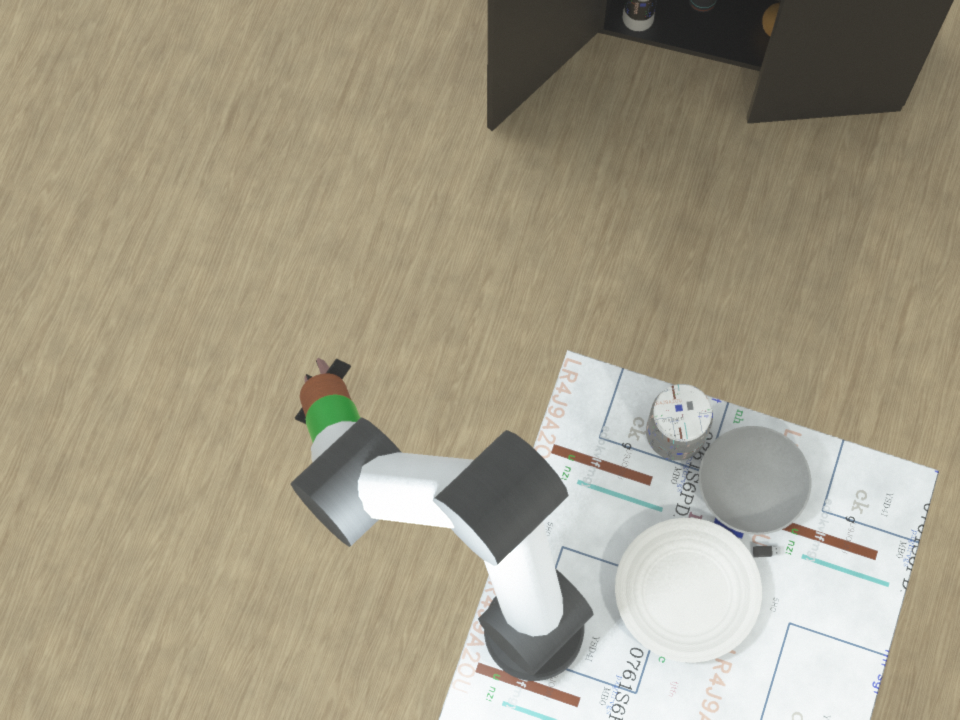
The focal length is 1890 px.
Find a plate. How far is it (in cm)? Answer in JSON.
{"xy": [688, 590], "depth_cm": 261.3}
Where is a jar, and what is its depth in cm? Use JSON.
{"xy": [679, 422], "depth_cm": 258.8}
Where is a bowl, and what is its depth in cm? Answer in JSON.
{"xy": [755, 480], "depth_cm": 266.4}
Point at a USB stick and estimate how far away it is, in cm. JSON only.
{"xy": [766, 551], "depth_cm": 262.4}
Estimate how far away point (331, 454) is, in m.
2.199
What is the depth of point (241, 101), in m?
3.598
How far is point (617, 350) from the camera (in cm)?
343.5
